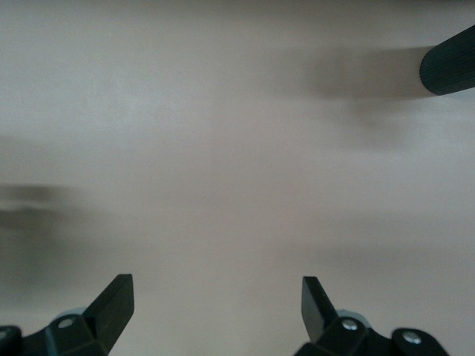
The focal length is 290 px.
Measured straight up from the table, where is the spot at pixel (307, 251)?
0 mm.

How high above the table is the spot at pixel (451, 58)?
107 mm.

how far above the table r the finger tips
432 mm.

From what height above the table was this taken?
586 mm.

